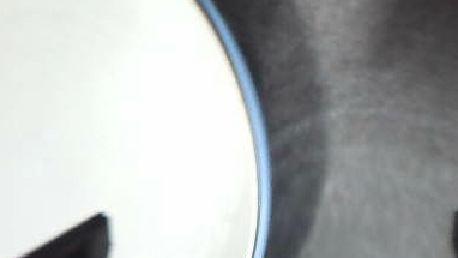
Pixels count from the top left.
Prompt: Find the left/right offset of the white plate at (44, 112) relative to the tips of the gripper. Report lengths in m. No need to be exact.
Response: 0.10 m left, approximately.

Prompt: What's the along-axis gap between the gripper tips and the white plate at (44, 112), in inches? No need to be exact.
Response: The white plate at (44, 112): 4 in.

